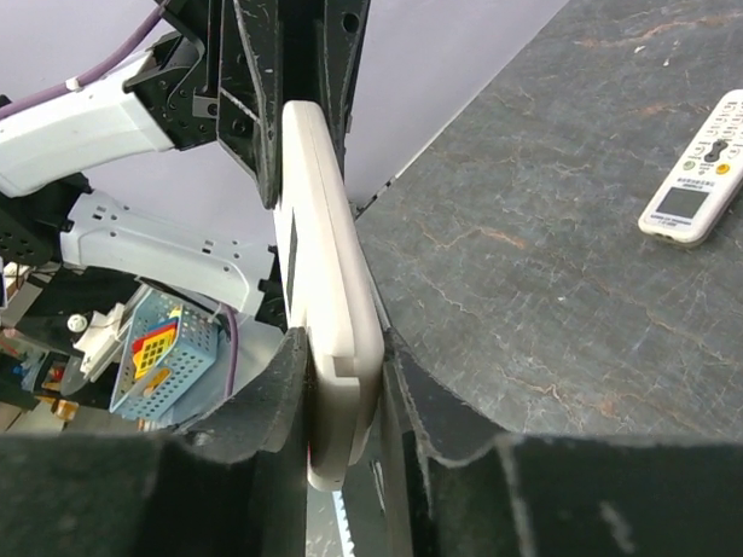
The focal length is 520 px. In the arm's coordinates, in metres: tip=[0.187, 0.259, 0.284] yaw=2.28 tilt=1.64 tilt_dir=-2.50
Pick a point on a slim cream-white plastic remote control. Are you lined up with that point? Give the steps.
Slim cream-white plastic remote control: pixel (696, 192)
Going straight down, the gripper lands at: (348, 337)
Gap right in the image ≈ 0.106 m
Gap up in the image ≈ 0.216 m
Image right, in the arm's axes = (cos(yaw), sin(yaw)) = (cos(2.28), sin(2.28)) = (-0.651, 0.759)
Image up, in the arm's axes = (-sin(yaw), cos(yaw)) = (-0.759, -0.651)
Move = gap right * image right + gap up * image up = 0.106 * (-0.651, 0.759) + 0.216 * (-0.759, -0.651) = (-0.233, -0.060) m
Target = tip + move = (0.187, 0.259) + (-0.233, -0.060) = (-0.046, 0.199) m
Length of the move = sqrt((-0.233)^2 + (-0.060)^2) = 0.241 m
Lined up (within 0.02 m)? 0.241 >= 0.02, so no
